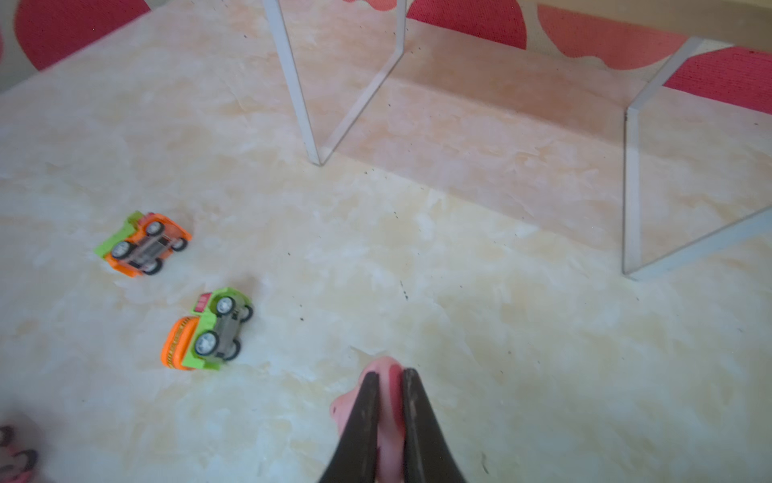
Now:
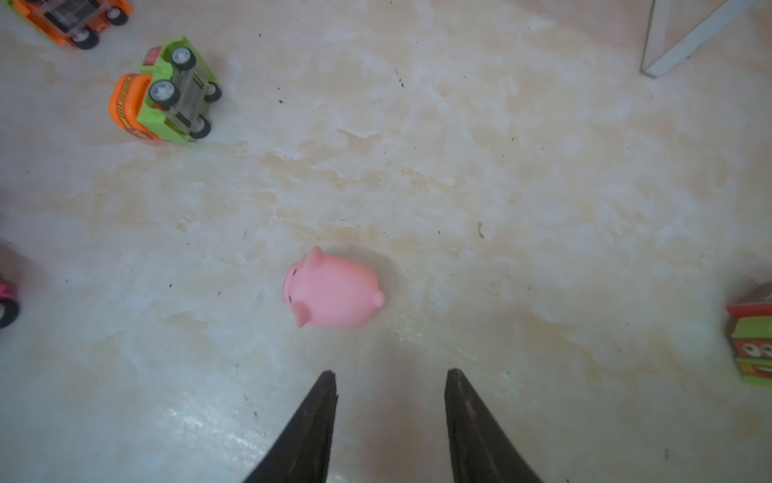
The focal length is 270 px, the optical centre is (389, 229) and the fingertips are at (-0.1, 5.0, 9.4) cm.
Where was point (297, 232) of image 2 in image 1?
[307, 467]
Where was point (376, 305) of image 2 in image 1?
out of view
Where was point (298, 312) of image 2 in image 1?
out of view
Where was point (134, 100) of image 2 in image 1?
[182, 347]
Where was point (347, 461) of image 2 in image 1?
out of view
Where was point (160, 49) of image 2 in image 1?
[209, 296]
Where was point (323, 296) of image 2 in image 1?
out of view
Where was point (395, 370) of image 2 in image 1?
out of view
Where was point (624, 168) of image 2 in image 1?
[622, 382]
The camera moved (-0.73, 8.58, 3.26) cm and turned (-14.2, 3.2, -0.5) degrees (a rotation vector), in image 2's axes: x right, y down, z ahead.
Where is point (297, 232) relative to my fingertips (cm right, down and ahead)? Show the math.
Match in image 1: (307, 467)
Lens distortion: small, but non-square pixels can throw off triangulation
Estimated depth ≈ 14.9 cm
Right of the camera = (x − centre x) × depth ÷ focal length = (297 − 389) × 14.9 ÷ 270 = -5.1 cm
Down from the camera = (y − centre y) × depth ÷ focal length = (232 − 229) × 14.9 ÷ 270 = 0.2 cm
From the fingertips = (right, down, depth) − fingertips = (-5.1, 0.2, 14.9) − (-0.1, 5.0, 9.4) = (-5.0, -4.8, 5.5) cm
Is that point where the fingertips would close? no
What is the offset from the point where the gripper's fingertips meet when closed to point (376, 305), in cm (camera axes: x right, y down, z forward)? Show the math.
Match in image 1: out of view, so can't triangulate
Estimated depth ≈ 12.1 cm
Right of the camera ≈ -0.5 cm
Down from the camera ≈ 3.2 cm
From the fingertips = (right, down, depth) − fingertips = (-0.5, 3.2, 12.1) − (-0.1, 5.0, 9.4) = (-0.4, -1.8, 2.7) cm
Is that point where the fingertips would close? no
